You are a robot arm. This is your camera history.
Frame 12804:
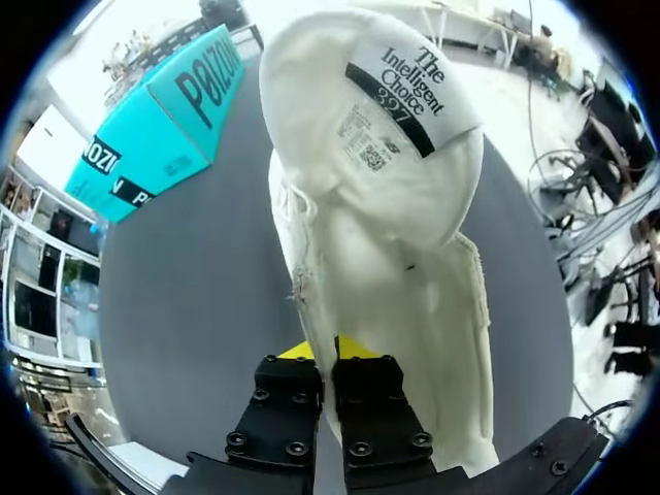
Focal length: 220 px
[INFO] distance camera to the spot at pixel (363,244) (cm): 15.7
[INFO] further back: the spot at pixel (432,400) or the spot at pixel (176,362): spot at pixel (176,362)
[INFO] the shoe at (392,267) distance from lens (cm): 15.6
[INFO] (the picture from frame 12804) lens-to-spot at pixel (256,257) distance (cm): 19.5
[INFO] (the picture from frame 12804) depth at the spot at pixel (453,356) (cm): 13.1
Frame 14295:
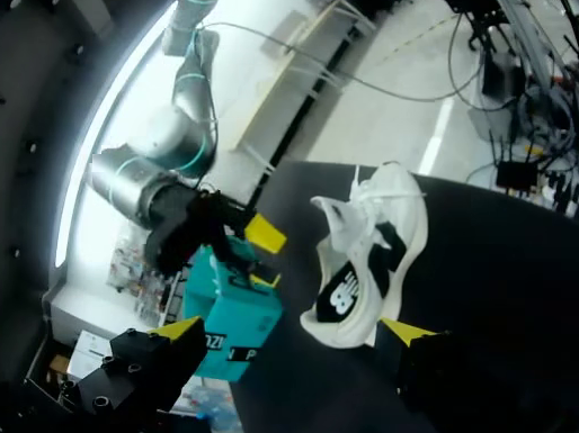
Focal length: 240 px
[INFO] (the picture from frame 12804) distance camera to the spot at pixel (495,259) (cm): 15.8
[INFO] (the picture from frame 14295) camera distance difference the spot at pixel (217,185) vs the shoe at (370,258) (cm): 276.7
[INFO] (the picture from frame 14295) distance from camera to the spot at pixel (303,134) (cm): 305.6
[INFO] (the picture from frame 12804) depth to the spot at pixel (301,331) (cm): 16.8
